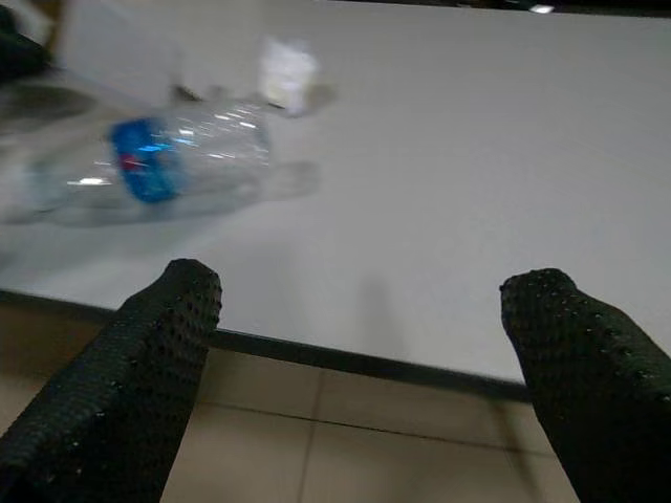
Let me know the depth of the point at column 379, row 324. Use meters.
0.202 m

The point at column 120, row 151: more than 0.13 m from the lens or not?
Yes

Please determine whether the point at column 552, row 297 is closer to the camera than the point at column 404, row 309.
Yes

Can you tell how far the point at column 398, row 178 is from the camera (meters)?
0.288 m

